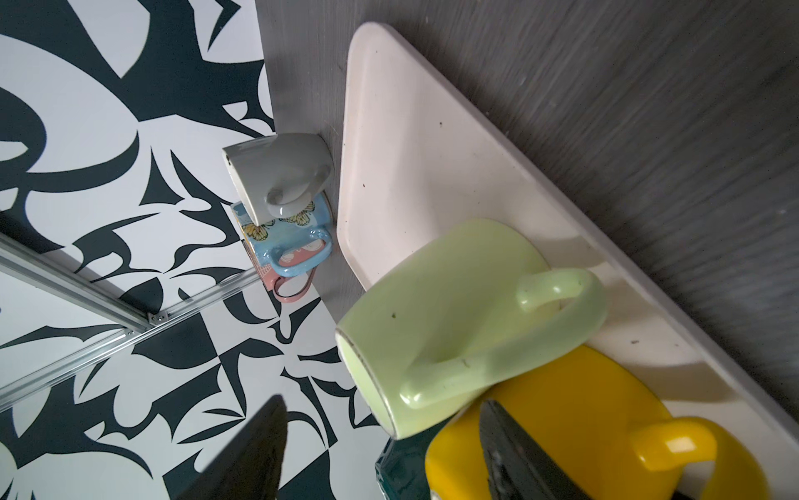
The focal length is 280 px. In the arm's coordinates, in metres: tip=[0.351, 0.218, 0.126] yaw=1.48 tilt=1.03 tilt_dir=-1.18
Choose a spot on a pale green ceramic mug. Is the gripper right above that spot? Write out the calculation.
Pale green ceramic mug: pixel (459, 321)
Where the gripper would land: (448, 363)
Gap right in the image ~ -0.011 m, ignoring height (the point only appears right of the landing spot because of the viewpoint)
Gap up in the image ~ -0.007 m, ignoring height (the point only appears above the landing spot because of the viewpoint)
Image right, in the arm's axes = (cos(yaw), sin(yaw)) = (cos(1.48), sin(1.48)) = (0.091, 0.996)
Image up, in the arm's axes = (-sin(yaw), cos(yaw)) = (-0.996, 0.091)
Move = gap right * image right + gap up * image up = -0.011 * (0.091, 0.996) + (-0.007) * (-0.996, 0.091) = (0.006, -0.012) m
New position = tip + move = (0.351, 0.218) + (0.006, -0.012) = (0.357, 0.206) m
Distance to move = sqrt(0.006**2 + (-0.012)**2) = 0.013 m
Lined up (within 0.02 m)? 0.013 < 0.02, so yes
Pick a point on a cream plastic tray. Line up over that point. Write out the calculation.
Cream plastic tray: pixel (434, 171)
Where the gripper would land: (448, 363)
Gap right in the image ~ -0.096 m
Gap up in the image ~ -0.006 m, ignoring height (the point only appears above the landing spot because of the viewpoint)
Image right, in the arm's axes = (cos(yaw), sin(yaw)) = (cos(1.48), sin(1.48)) = (0.091, 0.996)
Image up, in the arm's axes = (-sin(yaw), cos(yaw)) = (-0.996, 0.091)
Move = gap right * image right + gap up * image up = -0.096 * (0.091, 0.996) + (-0.006) * (-0.996, 0.091) = (-0.003, -0.096) m
New position = tip + move = (0.351, 0.218) + (-0.003, -0.096) = (0.348, 0.122) m
Distance to move = sqrt((-0.003)**2 + (-0.096)**2) = 0.096 m
Already lined up (within 0.02 m)? 0.096 >= 0.02, so no
